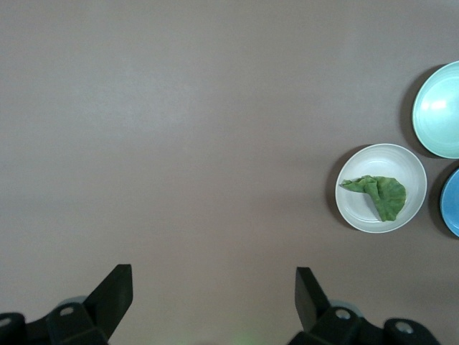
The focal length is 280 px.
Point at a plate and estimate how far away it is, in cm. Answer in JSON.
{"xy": [380, 159], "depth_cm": 59.9}
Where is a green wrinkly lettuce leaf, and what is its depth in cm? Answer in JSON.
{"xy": [388, 193], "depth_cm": 59.9}
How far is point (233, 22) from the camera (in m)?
0.561
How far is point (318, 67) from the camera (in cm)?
57.5
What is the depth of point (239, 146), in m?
0.605
